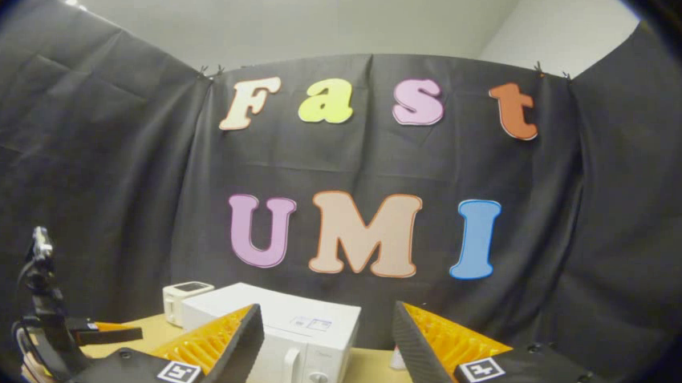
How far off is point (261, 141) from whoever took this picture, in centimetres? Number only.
104.2
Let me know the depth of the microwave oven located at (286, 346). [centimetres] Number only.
44.7
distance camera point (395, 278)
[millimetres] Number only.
806
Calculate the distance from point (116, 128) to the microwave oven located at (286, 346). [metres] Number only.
1.033
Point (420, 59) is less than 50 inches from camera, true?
Yes.
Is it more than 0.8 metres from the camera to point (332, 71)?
Yes.
